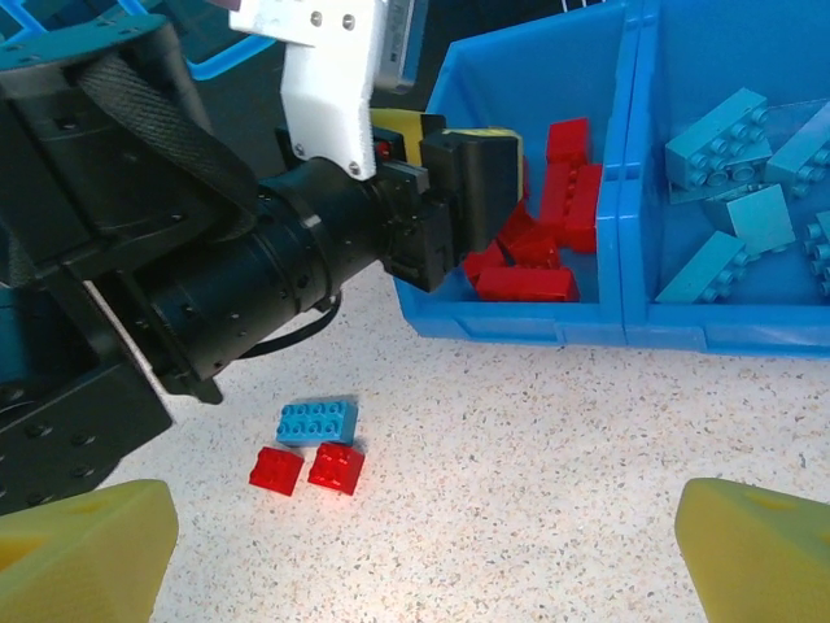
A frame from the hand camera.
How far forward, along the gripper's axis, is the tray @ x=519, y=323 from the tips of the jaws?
Roughly 0.232 m
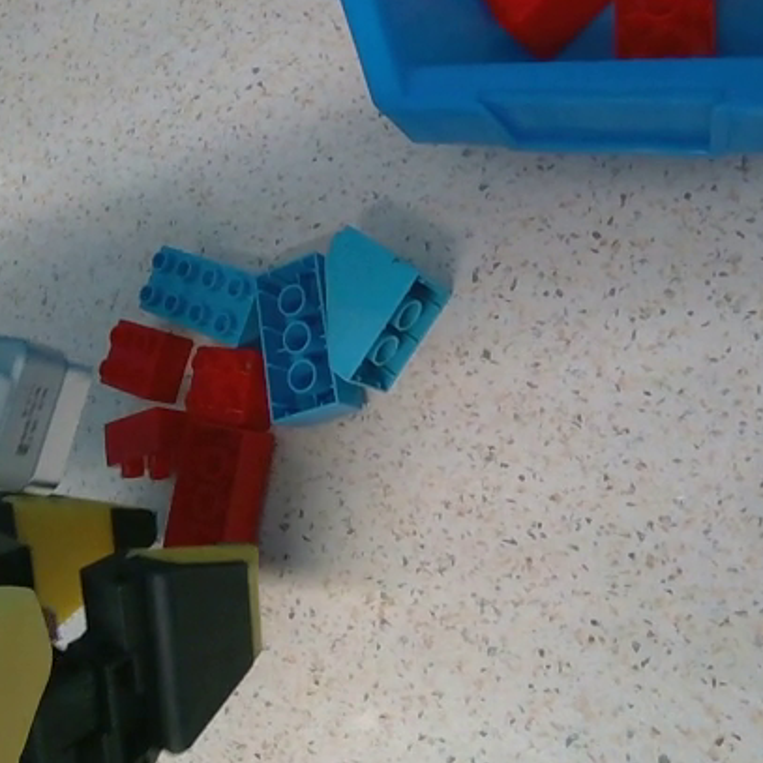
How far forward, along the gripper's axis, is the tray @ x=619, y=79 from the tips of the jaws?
Roughly 0.159 m
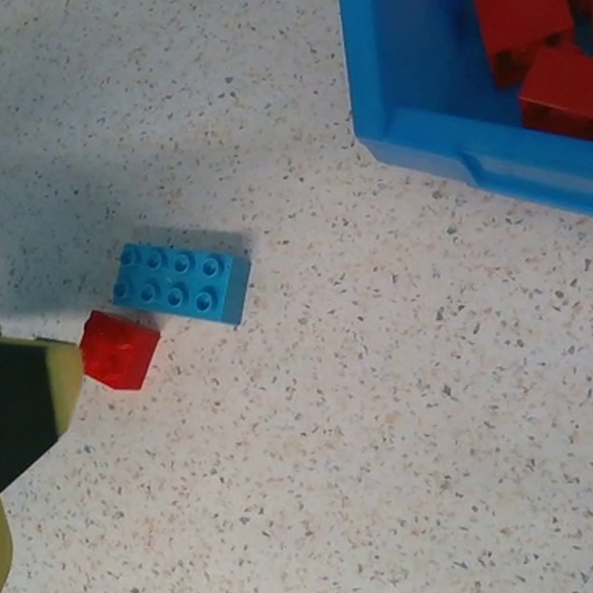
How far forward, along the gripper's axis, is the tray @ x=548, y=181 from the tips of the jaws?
Roughly 0.146 m
